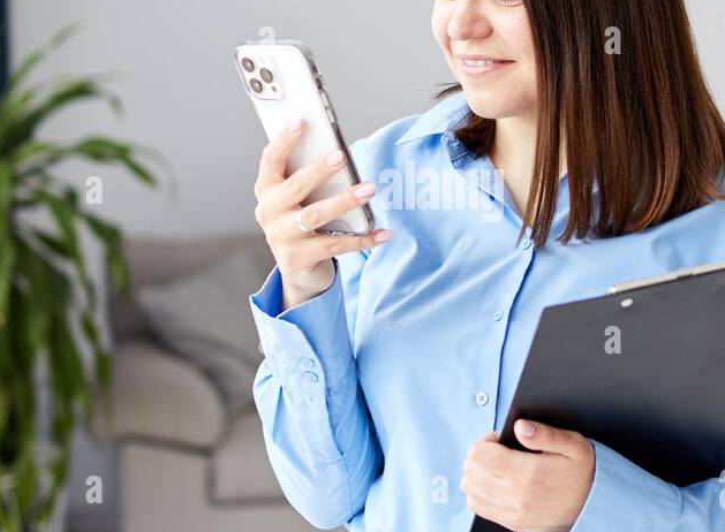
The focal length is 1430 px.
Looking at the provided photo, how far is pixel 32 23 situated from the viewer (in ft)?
12.1

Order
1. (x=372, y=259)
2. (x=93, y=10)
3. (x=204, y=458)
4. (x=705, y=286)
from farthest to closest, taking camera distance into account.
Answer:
1. (x=93, y=10)
2. (x=204, y=458)
3. (x=372, y=259)
4. (x=705, y=286)

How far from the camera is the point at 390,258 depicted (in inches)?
37.3

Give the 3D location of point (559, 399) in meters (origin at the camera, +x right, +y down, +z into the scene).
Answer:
(0.12, 0.08, 0.84)

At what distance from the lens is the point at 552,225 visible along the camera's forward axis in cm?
93

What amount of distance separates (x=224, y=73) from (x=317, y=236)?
288cm

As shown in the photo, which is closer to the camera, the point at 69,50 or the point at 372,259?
the point at 372,259

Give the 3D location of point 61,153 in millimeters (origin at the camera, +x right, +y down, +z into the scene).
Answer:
(-570, -214, 2752)

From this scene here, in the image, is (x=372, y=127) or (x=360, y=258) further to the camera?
(x=372, y=127)

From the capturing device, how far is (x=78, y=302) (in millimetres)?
3601

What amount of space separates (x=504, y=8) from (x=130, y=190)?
293 centimetres

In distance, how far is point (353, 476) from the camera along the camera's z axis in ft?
3.08

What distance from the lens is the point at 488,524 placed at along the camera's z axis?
85cm

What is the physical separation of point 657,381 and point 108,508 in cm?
307

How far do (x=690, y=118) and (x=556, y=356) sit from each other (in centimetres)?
21

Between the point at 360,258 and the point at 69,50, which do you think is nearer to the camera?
the point at 360,258

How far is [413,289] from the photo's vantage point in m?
0.94

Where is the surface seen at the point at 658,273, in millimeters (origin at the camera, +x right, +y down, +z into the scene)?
(185, 5, 887)

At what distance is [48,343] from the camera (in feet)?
8.61

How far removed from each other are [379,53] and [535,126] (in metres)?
2.78

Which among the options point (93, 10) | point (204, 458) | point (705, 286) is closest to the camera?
point (705, 286)

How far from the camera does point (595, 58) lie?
2.88 ft

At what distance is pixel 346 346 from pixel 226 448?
2.07 m
